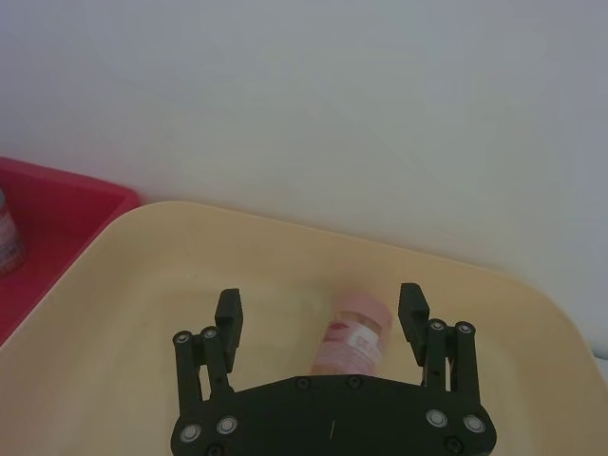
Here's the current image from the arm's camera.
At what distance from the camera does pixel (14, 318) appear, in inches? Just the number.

11

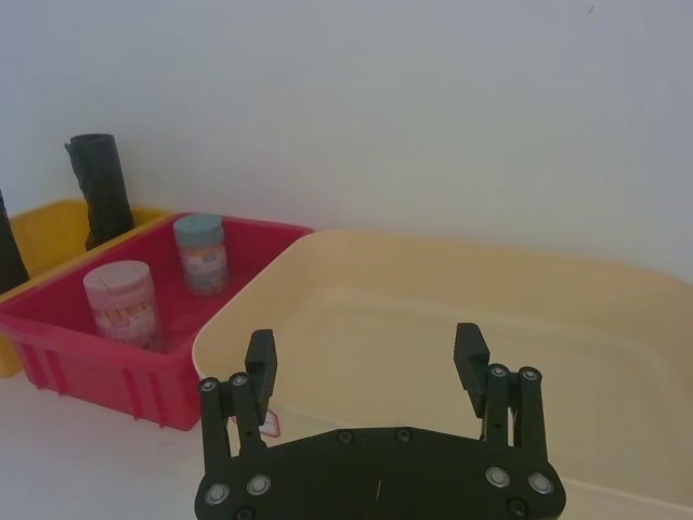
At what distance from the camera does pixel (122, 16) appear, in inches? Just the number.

18

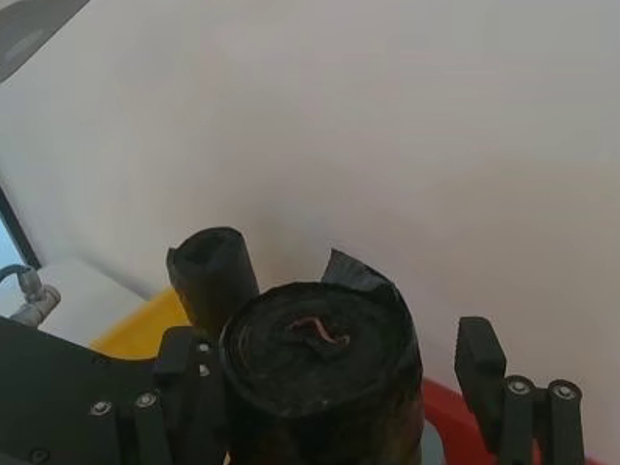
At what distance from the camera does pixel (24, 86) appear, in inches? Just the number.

24

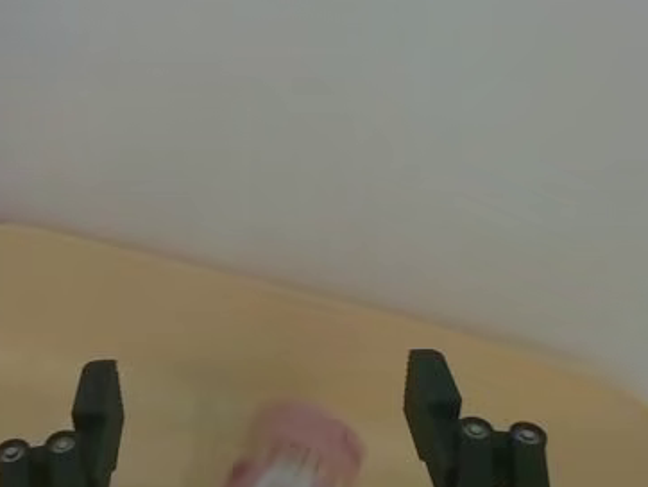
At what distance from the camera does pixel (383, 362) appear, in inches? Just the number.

13

